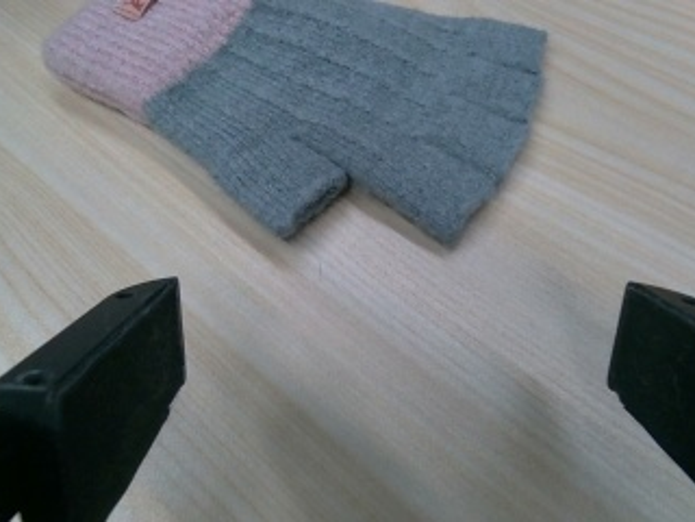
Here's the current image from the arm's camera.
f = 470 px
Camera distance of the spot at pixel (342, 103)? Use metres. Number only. 0.153
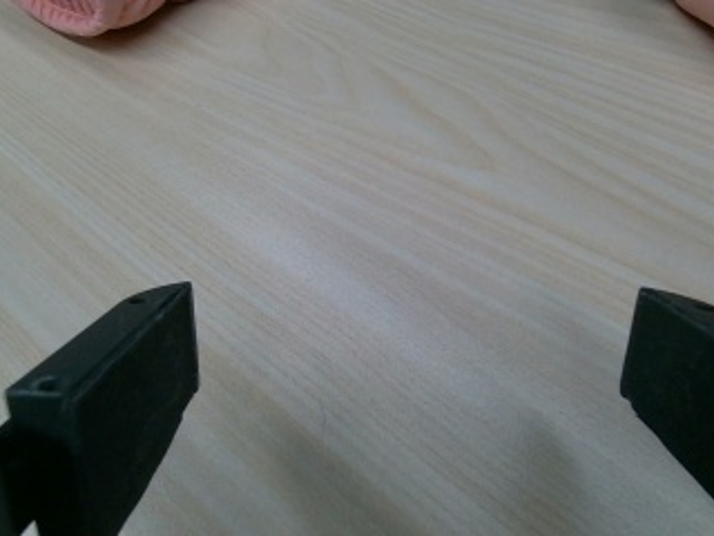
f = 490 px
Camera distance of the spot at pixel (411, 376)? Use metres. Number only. 0.125
